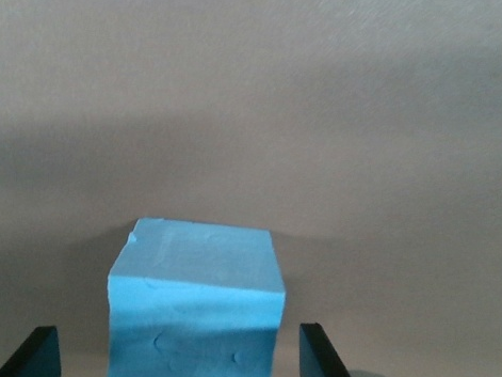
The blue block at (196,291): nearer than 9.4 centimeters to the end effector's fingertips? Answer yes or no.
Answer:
yes
